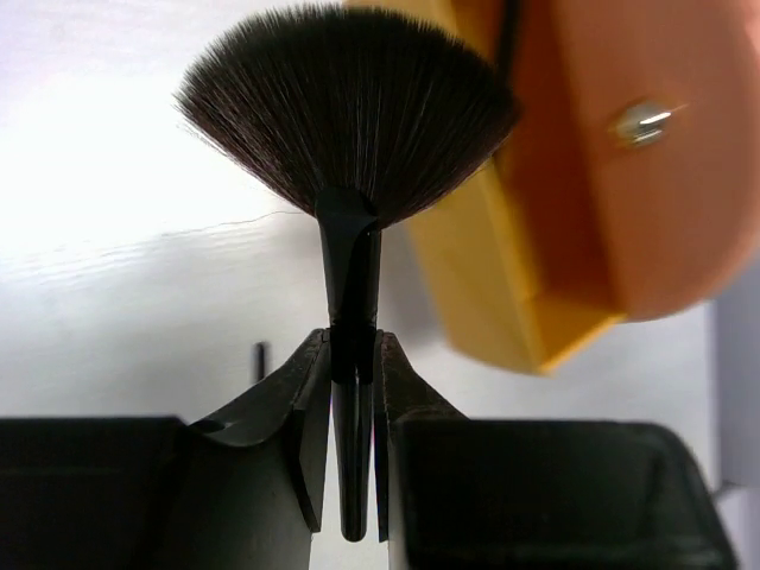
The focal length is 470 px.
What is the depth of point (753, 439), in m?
0.66
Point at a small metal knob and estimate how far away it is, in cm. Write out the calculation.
Location: (639, 127)
Endpoints: (623, 113), (661, 136)
Apparent span = sqrt((661 - 623)^2 + (136 - 113)^2) = 44 px
Real span ≈ 2.0 cm
Distance = focal length * real span / apparent span = 470 * 2.0 / 44 = 21.4 cm
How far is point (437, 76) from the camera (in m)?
0.10
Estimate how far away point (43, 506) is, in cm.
3.0
